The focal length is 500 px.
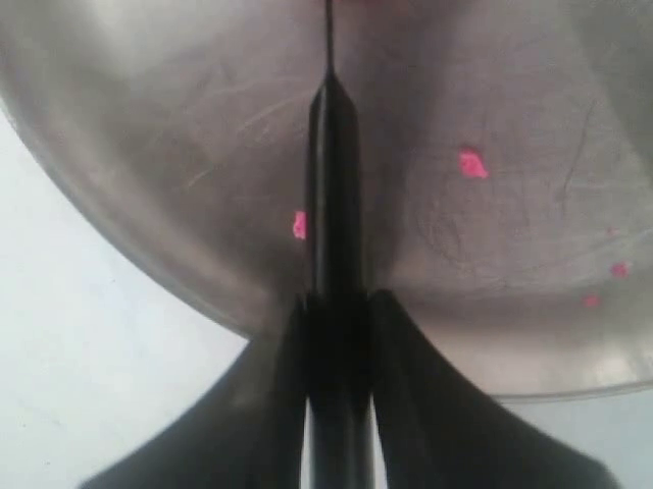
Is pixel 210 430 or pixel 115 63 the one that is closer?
pixel 210 430

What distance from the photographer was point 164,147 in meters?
0.139

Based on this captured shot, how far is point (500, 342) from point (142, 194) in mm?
107

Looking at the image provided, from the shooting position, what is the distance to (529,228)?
0.445 ft

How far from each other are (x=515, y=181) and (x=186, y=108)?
0.090m

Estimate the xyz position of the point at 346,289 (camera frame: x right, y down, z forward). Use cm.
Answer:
(0.5, 1.6, 11.5)

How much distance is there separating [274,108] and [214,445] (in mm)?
90

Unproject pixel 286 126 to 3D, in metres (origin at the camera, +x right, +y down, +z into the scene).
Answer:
(-0.010, -0.025, 0.134)

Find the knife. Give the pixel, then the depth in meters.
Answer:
(334, 194), 0.118 meters

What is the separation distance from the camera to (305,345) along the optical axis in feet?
0.311

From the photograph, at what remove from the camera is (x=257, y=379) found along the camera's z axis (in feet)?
0.275

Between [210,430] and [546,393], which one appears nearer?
[210,430]

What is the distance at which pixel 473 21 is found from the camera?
0.401ft

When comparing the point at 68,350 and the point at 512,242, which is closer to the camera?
the point at 512,242

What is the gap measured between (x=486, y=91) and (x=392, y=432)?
3.55 inches

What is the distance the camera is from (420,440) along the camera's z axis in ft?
0.221

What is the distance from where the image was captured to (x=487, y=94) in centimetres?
12.7

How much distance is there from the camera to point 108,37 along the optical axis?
0.436ft
